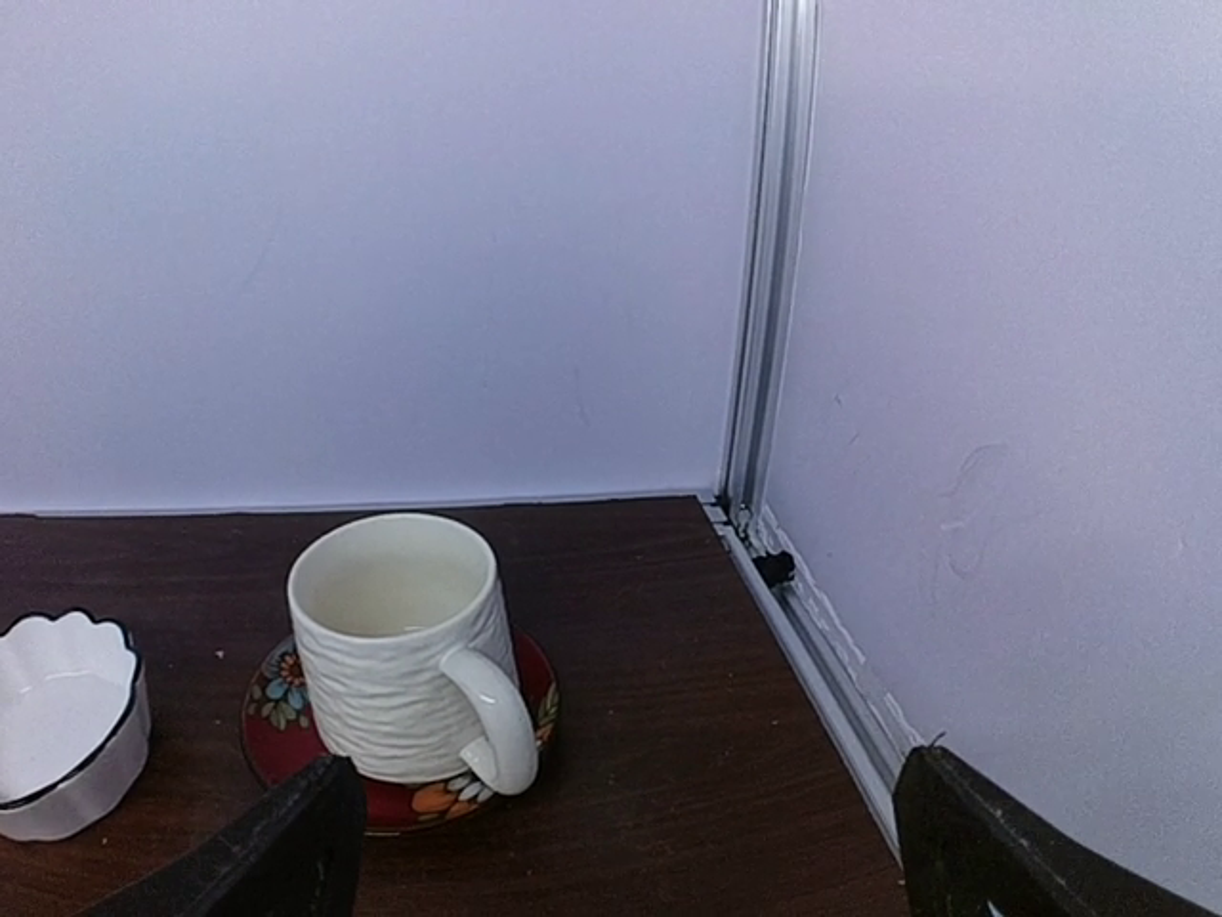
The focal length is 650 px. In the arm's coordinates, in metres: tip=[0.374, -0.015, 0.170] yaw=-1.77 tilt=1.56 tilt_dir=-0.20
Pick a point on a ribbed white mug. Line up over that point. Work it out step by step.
Ribbed white mug: at (401, 640)
Going straight down, the gripper lands: below the image
Offset right in the image ≈ -0.081 m
Offset up in the image ≈ 0.112 m
Image right, in the arm's axes = (cos(yaw), sin(yaw)) = (cos(-1.77), sin(-1.77)) = (-0.198, -0.980)
Image up, in the arm's axes = (-sin(yaw), cos(yaw)) = (0.980, -0.198)
Move = offset right × image right + offset up × image up = -0.081 × (-0.198, -0.980) + 0.112 × (0.980, -0.198) = (0.126, 0.057) m
Goal = tip + move = (0.374, -0.015) + (0.126, 0.057) = (0.500, 0.042) m
Distance to move = √(0.126² + 0.057²) = 0.138 m
Lined up before moving (within 0.02 m)? 0.138 ≥ 0.02, so no
